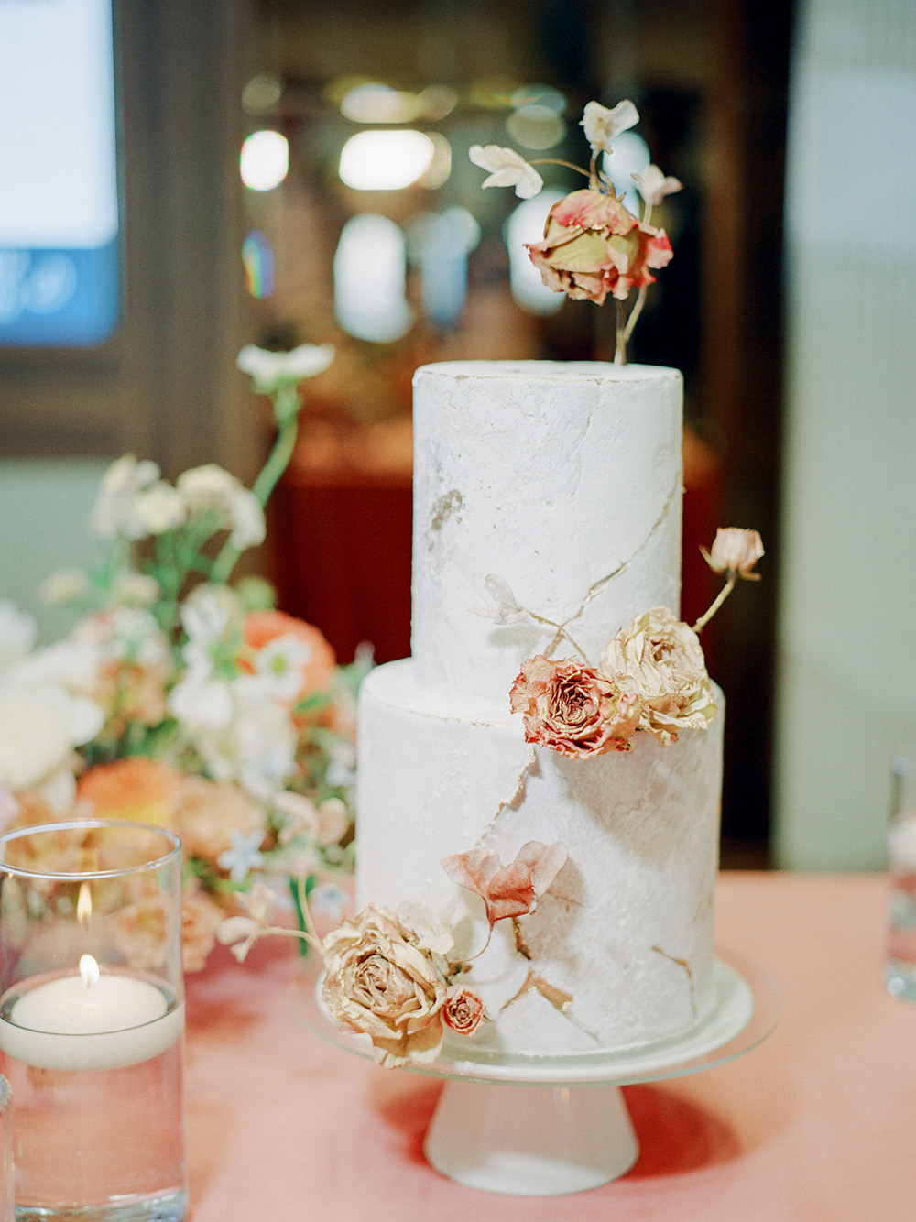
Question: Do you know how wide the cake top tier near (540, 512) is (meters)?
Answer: 0.140 m

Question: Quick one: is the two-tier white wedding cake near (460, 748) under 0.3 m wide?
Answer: yes

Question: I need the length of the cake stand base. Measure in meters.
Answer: 0.105 m

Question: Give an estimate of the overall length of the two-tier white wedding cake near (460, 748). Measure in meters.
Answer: 0.337 m

